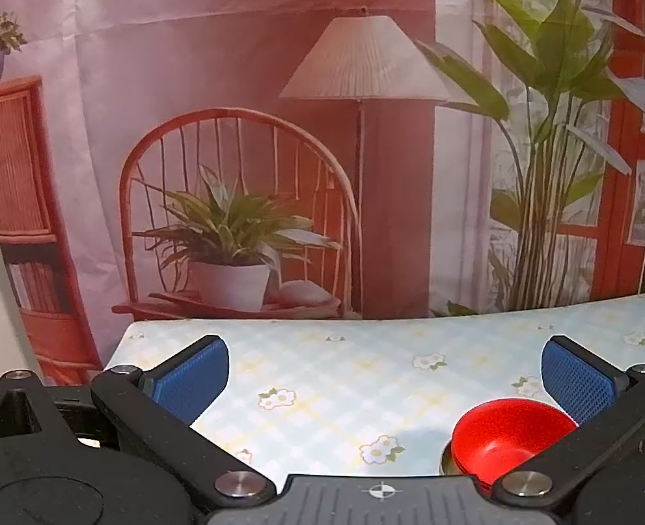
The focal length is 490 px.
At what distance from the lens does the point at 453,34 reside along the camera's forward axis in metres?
0.624

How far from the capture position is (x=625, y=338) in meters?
0.609

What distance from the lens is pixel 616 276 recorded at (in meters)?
0.742

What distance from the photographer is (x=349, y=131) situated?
0.703 metres

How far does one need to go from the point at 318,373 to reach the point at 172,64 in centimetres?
50.3

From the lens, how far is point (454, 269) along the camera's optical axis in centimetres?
78.1

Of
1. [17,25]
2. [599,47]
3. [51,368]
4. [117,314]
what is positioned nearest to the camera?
[599,47]

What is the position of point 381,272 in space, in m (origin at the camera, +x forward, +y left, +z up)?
(0.799, -0.097, -0.017)

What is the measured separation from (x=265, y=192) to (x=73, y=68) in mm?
400

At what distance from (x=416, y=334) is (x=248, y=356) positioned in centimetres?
24.2

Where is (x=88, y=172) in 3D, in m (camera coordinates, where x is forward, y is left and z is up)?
(0.774, 0.412, 0.147)

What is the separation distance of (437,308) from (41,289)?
77.8 centimetres

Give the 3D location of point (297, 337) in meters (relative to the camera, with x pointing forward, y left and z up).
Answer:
(0.712, 0.038, -0.109)

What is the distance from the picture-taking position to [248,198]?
76.3 cm

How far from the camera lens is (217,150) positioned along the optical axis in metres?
0.735

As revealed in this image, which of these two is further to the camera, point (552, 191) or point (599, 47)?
point (552, 191)

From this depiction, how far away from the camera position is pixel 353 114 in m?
0.691

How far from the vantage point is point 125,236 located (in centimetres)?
81.7

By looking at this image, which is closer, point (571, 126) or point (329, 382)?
point (329, 382)

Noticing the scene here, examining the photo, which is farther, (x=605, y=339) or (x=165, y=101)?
(x=165, y=101)

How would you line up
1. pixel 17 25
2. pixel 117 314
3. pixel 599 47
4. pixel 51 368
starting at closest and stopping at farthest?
pixel 599 47 → pixel 17 25 → pixel 117 314 → pixel 51 368

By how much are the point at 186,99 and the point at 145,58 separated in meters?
0.098

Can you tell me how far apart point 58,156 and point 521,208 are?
79.6cm
